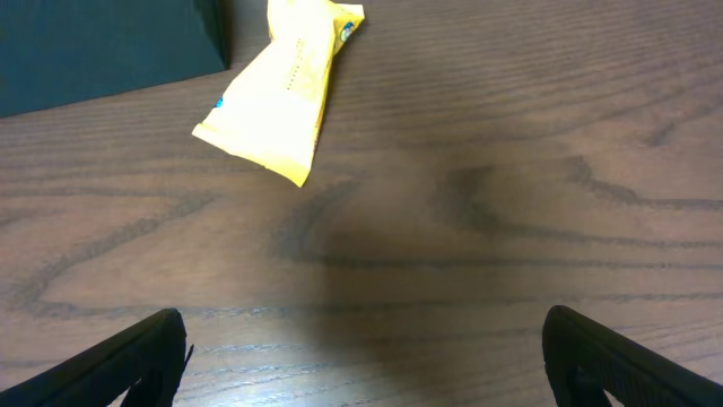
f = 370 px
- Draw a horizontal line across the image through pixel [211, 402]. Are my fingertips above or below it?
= above
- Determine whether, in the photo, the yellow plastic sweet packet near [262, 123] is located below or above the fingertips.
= above
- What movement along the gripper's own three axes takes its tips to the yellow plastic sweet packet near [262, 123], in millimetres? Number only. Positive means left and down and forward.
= [54, -26, 131]
